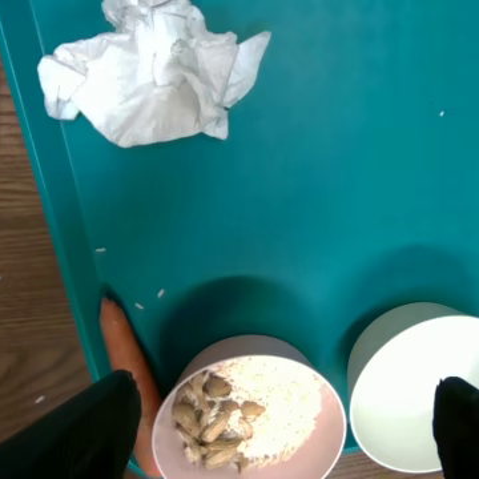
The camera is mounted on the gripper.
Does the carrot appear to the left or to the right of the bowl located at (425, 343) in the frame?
left
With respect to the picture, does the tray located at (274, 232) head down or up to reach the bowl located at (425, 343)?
down
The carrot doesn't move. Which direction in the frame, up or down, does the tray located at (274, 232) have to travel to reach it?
down
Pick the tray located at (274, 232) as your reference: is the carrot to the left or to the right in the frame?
left
